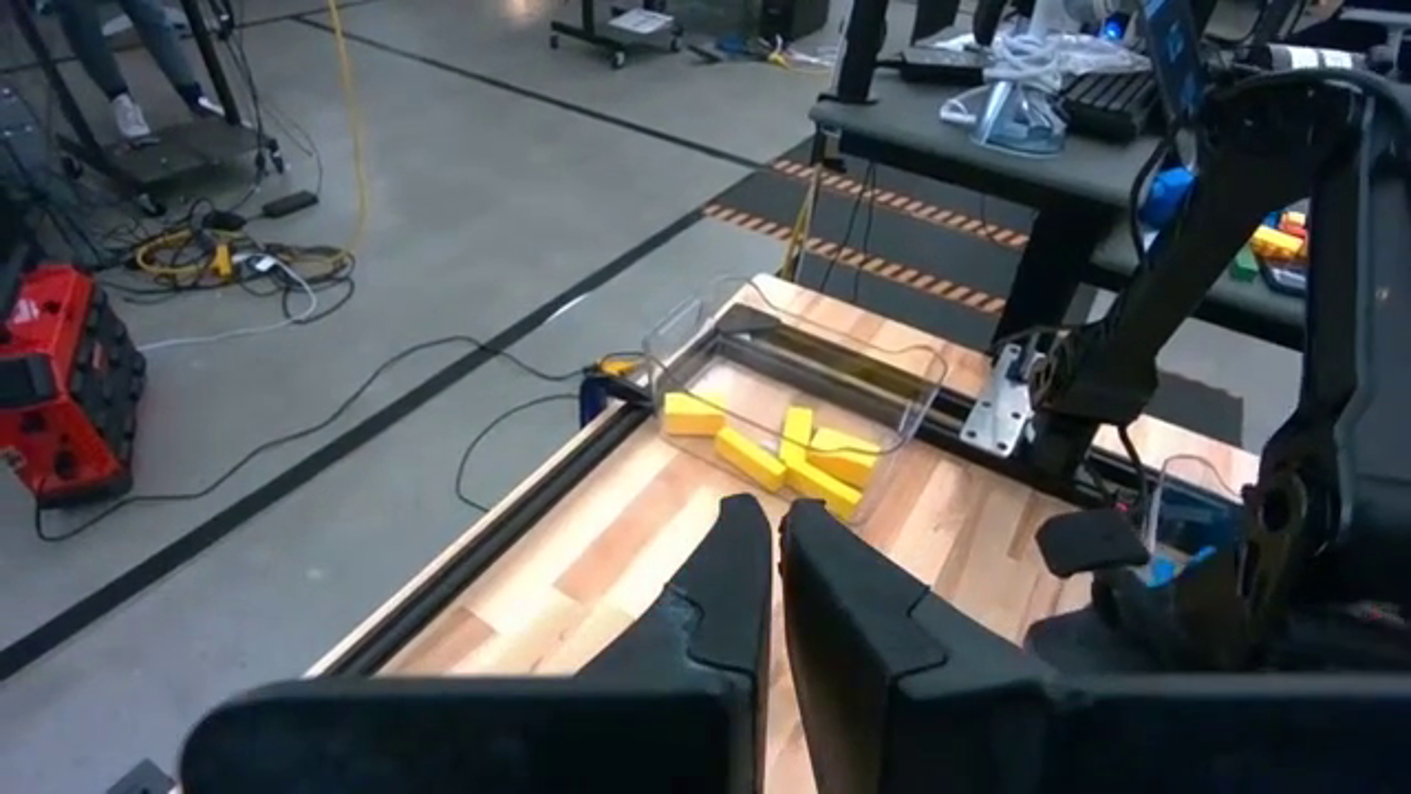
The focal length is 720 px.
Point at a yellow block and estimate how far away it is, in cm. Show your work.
Location: (693, 417)
Opposite edges: (662, 414), (724, 414)
Apparent span = 724 - 662 = 62 px
Actual span ≈ 6.0 cm
Depth = focal length × actual span / apparent span = 720 × 6.0 / 62 = 69.7 cm
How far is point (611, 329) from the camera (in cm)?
231.6
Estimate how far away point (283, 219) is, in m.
2.745
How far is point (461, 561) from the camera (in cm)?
57.8
